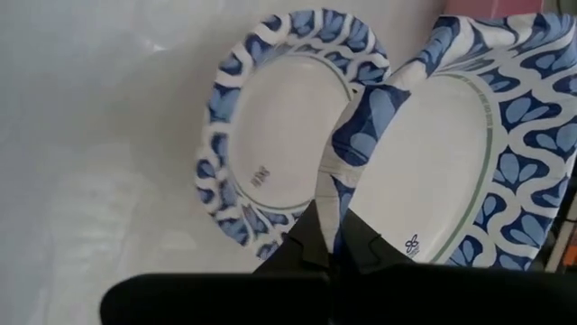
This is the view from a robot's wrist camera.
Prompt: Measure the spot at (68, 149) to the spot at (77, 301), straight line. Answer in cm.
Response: ~9.4 centimetres

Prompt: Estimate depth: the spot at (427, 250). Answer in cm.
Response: ~18.4 centimetres

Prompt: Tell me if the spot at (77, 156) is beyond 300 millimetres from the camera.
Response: No

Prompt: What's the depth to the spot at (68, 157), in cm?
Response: ~15.7 centimetres

